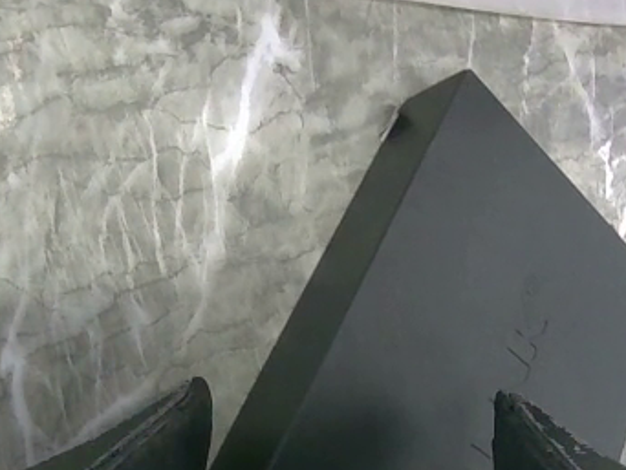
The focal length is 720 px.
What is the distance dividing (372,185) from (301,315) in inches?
1.53

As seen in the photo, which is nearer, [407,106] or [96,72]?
[96,72]

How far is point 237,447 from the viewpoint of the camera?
147mm

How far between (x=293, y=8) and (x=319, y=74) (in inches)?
0.67

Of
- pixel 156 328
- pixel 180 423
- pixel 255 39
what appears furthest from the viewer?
pixel 255 39

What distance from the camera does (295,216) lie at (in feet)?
0.58

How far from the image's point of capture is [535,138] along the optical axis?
23.0cm

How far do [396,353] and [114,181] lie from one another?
2.72 inches

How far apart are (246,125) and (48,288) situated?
0.06 m

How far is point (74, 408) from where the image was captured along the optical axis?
0.14 meters

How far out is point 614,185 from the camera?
9.85 inches

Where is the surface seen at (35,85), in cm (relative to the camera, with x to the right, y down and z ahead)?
(-5.4, -2.9, 15.0)

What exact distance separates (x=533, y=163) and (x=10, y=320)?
13.1cm

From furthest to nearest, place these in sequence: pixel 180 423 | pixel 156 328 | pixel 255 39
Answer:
1. pixel 255 39
2. pixel 156 328
3. pixel 180 423

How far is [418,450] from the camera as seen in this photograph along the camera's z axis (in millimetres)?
151

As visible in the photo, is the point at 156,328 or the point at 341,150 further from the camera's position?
the point at 341,150

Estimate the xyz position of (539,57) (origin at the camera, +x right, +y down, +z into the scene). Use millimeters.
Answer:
(75, -58, 238)

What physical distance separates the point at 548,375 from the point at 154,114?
113 mm

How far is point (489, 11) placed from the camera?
0.23m

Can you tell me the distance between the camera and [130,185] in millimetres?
156

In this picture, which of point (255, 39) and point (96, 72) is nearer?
point (96, 72)

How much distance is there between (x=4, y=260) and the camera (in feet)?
0.46

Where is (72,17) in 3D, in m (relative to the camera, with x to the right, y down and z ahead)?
(-0.049, -0.044, 0.156)
